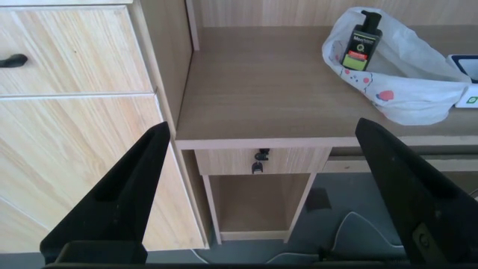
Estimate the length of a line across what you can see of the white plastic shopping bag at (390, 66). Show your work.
Real size ≈ 33.3 cm
Opposite edges: (336, 21), (448, 114)
Size in pixels = √((448 - 336)² + (114 - 21)²) = 146 px
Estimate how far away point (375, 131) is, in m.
0.11
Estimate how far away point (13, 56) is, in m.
0.33
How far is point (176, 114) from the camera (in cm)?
49.8
